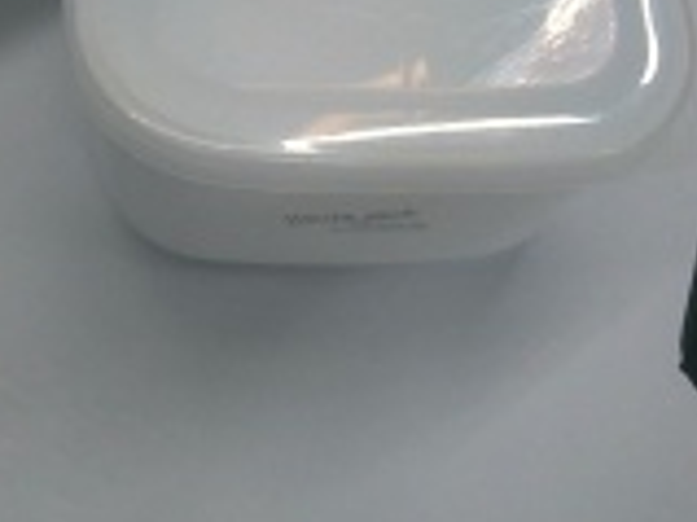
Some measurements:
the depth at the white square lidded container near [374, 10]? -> It's 6.5 in away.
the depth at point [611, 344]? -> It's 8.8 in away.
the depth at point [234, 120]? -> It's 6.1 in away.
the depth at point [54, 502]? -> It's 7.4 in away.
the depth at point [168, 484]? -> It's 7.6 in away.
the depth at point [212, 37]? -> It's 6.2 in away.
